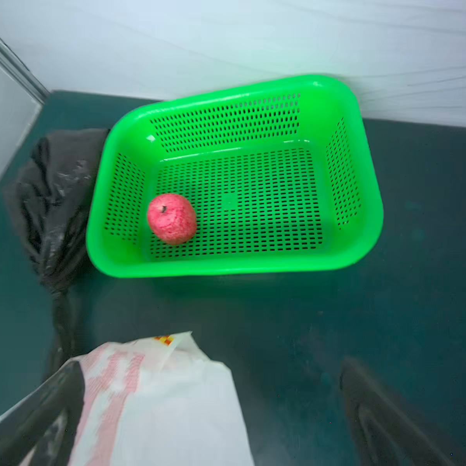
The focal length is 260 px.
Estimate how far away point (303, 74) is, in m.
0.414
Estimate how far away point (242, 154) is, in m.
0.473
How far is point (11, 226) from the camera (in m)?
0.562
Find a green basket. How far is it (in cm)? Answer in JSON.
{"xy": [261, 151], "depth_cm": 46.6}
